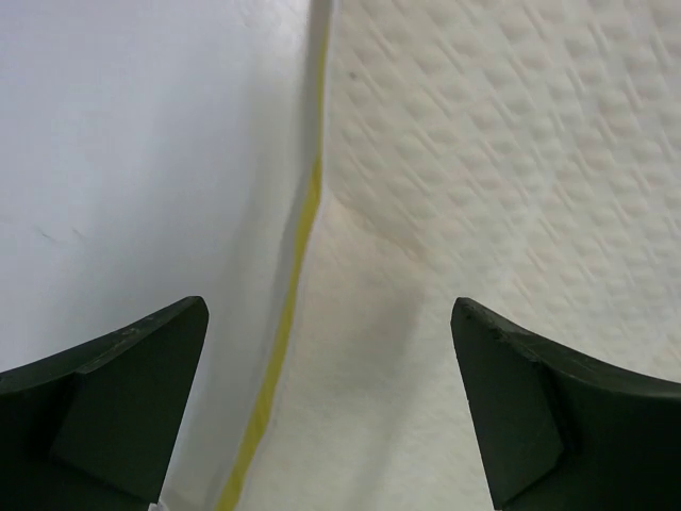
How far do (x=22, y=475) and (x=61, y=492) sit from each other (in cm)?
1.2

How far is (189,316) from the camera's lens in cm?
13.8

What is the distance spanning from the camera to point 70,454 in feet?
0.26

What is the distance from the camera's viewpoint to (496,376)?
10.8cm

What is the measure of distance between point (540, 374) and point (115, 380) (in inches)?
3.62

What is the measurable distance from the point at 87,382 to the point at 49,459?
15 mm

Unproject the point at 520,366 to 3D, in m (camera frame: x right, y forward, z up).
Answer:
(0.040, 0.093, -0.024)

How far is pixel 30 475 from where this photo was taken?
0.07m

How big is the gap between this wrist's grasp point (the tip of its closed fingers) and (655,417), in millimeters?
107

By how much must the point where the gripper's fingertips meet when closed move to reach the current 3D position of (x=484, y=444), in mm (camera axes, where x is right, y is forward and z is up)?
(46, -31, -36)

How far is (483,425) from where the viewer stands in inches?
4.68

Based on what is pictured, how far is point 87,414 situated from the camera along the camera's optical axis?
0.273ft

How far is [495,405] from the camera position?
0.11m

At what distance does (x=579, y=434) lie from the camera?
70 millimetres

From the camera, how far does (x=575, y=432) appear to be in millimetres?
71

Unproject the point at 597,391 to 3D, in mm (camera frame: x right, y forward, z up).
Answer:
(40, 65, -21)

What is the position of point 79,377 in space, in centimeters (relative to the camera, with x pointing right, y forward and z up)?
(-5.2, 8.1, -2.3)

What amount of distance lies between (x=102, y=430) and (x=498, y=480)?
0.10 m

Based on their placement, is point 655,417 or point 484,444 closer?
point 655,417

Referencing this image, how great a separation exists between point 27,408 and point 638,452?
9.4 cm
